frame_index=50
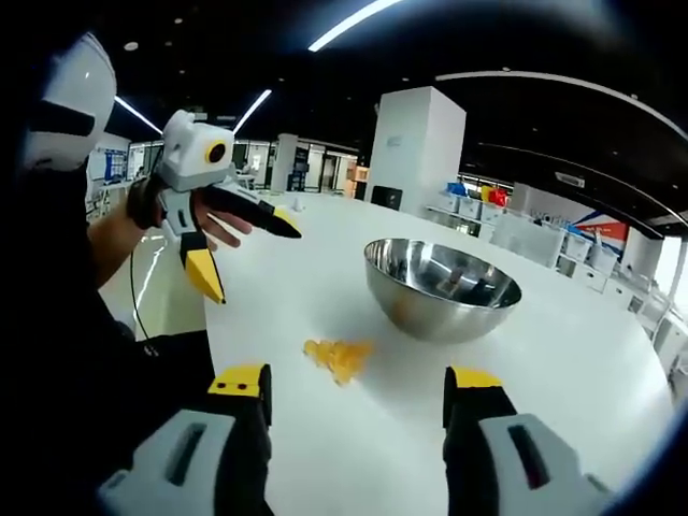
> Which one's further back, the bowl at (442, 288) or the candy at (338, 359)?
That's the bowl.
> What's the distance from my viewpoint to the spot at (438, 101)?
It's roughly 246.7 centimeters from the lens.
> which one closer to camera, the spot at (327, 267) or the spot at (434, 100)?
It looks like the spot at (327, 267) is nearer.
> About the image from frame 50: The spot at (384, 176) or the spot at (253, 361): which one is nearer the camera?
The spot at (253, 361) is in front.
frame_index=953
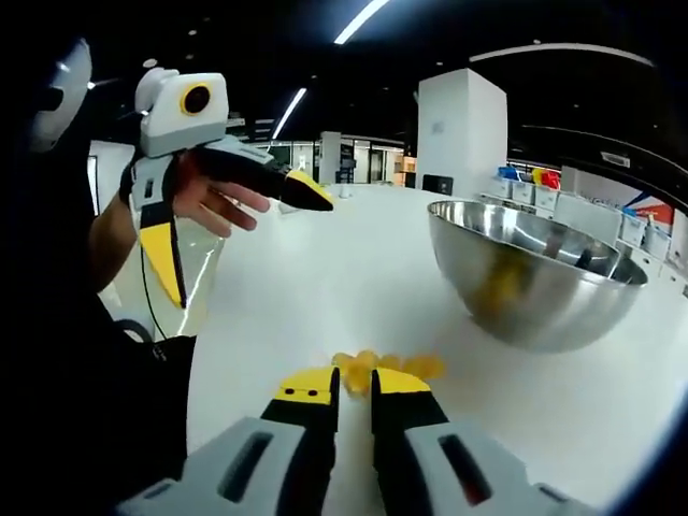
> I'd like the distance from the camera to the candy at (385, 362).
Looks like 13.5 centimeters.
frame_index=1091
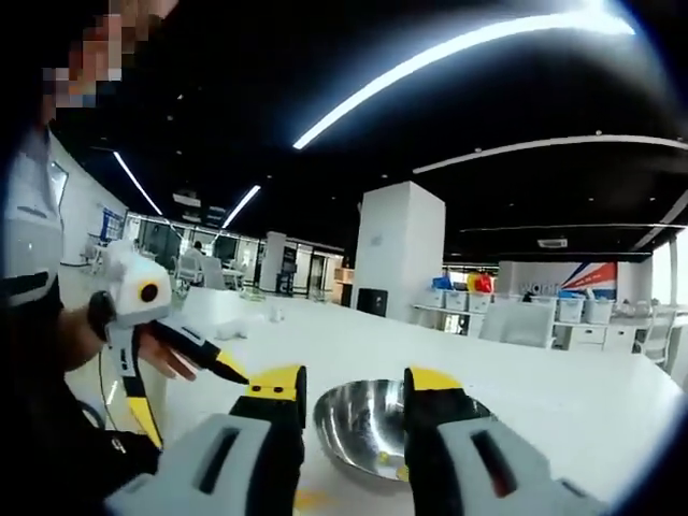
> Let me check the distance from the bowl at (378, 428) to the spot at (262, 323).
Best guess: 76.3 centimeters.
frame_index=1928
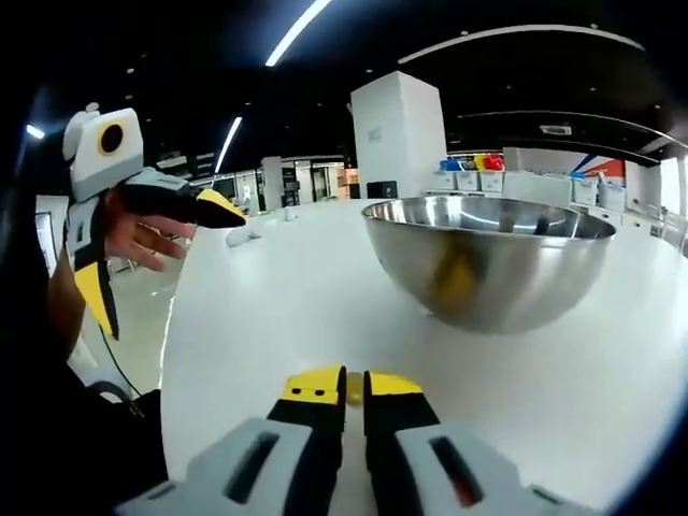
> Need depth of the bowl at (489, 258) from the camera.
The bowl at (489, 258) sits about 7.5 centimeters away.
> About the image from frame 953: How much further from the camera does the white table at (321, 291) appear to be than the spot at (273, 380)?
10.1 centimeters more distance.
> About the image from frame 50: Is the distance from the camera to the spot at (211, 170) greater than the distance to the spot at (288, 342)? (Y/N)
N
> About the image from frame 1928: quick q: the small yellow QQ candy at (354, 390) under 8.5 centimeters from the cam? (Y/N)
N
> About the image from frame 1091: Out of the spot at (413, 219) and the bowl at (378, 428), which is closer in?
the bowl at (378, 428)
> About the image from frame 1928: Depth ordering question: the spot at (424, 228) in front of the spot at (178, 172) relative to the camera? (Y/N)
Y
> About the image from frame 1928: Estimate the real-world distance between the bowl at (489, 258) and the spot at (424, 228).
Looks like 2.9 centimeters.
